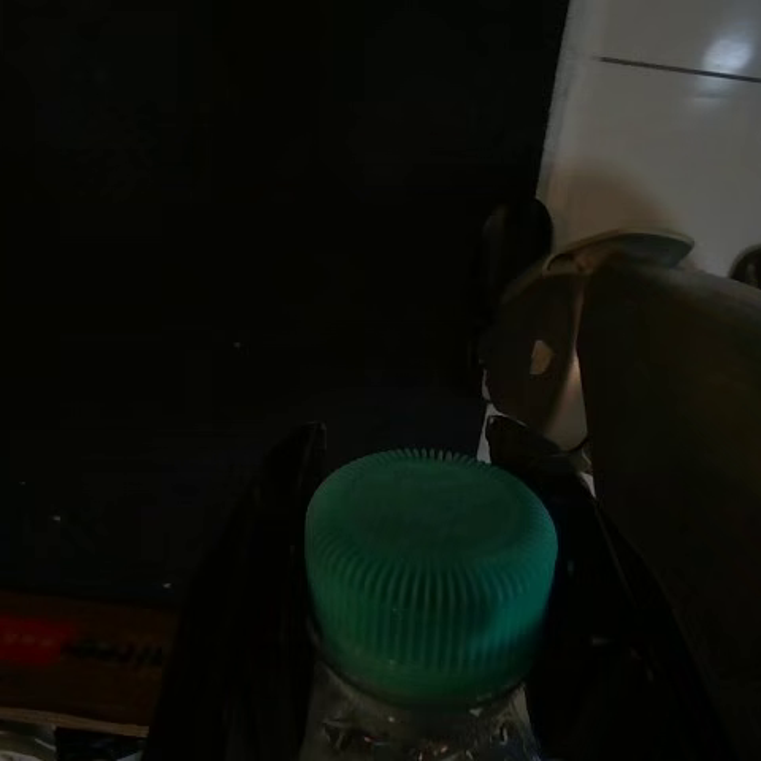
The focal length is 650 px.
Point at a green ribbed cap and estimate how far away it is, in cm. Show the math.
Pixel: (430, 546)
Edge pixels: (431, 452), (431, 704)
Span in the image = 704 - 452 = 252 px
Real span ≈ 2.8 cm
Depth = focal length × real span / span in the image = 650 × 2.8 / 252 = 7.2 cm
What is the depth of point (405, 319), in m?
0.628
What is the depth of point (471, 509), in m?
0.074
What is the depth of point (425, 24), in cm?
57.1
